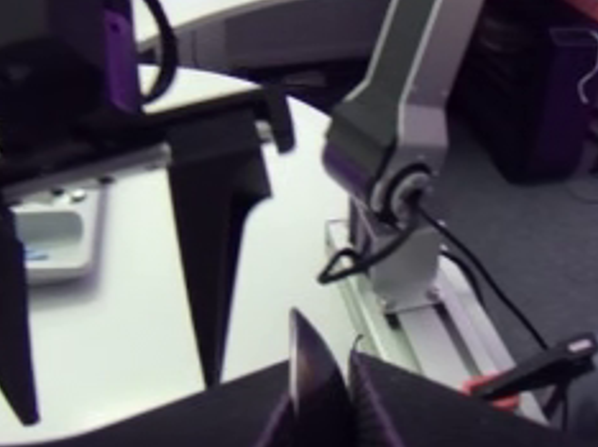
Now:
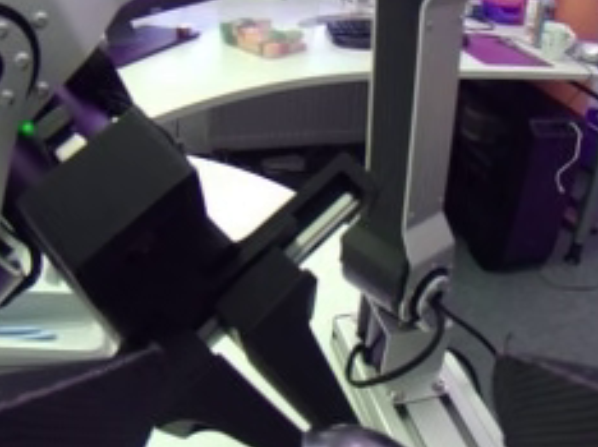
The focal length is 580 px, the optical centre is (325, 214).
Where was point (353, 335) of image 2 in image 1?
[344, 241]
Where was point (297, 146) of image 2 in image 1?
[317, 62]
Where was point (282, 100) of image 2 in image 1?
[296, 13]
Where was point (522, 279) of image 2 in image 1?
[547, 192]
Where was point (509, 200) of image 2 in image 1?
[531, 111]
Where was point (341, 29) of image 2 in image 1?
out of view
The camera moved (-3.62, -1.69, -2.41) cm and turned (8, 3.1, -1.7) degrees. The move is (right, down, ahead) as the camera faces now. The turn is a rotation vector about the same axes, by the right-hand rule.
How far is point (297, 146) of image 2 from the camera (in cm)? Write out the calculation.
Match in image 1: (317, 62)
Lens distortion: small
Corrected for the turn = (317, 62) rotated by (-8, -3.1, 1.7) degrees = (289, 145)
Shift in x = 289 - 297 = -8 px, too small to triangulate
Depth ~ 247.8 cm
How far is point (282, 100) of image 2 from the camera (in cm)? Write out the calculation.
Match in image 1: (296, 13)
Lens distortion: too large to triangulate
Depth ~ 234.5 cm
